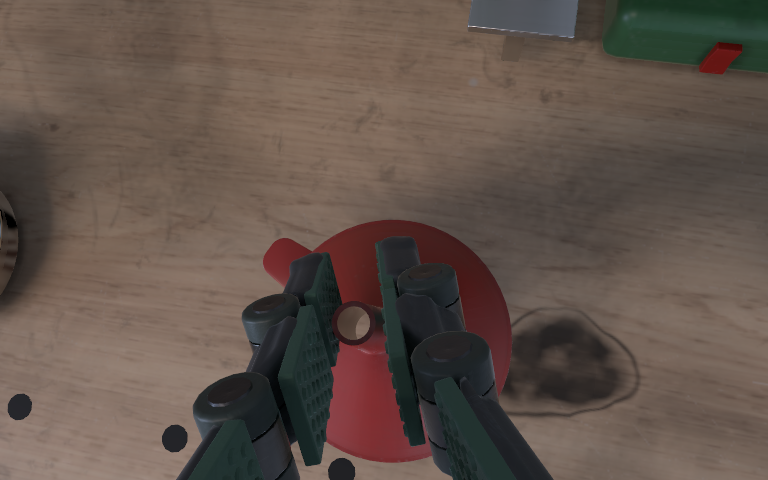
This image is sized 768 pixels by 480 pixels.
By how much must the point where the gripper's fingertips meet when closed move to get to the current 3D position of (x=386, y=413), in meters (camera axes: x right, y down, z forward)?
(0.009, 0.051, 0.058)

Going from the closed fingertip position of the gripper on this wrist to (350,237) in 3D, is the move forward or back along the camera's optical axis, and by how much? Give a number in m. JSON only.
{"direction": "forward", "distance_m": 0.100}

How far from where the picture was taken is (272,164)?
42.0 centimetres

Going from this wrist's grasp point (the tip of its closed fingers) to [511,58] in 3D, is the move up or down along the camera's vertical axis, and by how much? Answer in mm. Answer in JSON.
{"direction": "up", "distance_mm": 141}

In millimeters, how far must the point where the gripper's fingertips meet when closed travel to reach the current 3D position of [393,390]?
62

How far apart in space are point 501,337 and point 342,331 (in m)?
0.118

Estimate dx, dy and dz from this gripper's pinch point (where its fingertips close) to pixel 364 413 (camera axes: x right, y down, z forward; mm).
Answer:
(0, 52, 61)

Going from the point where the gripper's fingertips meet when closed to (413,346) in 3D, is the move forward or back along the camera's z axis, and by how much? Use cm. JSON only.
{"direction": "back", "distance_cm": 4.4}

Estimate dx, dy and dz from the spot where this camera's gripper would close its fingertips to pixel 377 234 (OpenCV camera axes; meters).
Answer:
(0.005, -0.022, 0.095)

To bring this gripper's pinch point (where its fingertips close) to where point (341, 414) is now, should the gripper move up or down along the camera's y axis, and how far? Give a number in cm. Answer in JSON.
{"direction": "down", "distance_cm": 5.5}

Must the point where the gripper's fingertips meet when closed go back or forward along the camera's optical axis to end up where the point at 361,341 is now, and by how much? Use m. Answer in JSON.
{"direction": "back", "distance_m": 0.020}

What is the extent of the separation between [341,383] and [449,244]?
0.086 m

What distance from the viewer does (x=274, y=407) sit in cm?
11.3

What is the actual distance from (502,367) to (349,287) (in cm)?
8.5

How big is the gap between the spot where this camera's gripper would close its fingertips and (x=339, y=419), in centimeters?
9.3

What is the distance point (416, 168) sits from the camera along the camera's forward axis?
0.409 meters

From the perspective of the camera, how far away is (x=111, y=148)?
43.4cm

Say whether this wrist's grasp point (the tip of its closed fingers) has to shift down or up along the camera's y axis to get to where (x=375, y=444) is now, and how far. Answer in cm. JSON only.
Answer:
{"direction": "down", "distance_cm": 7.1}

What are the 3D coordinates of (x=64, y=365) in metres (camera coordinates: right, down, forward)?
(-0.233, 0.092, 0.405)

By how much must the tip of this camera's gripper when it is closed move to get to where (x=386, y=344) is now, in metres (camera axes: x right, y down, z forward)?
(0.008, 0.003, -0.048)
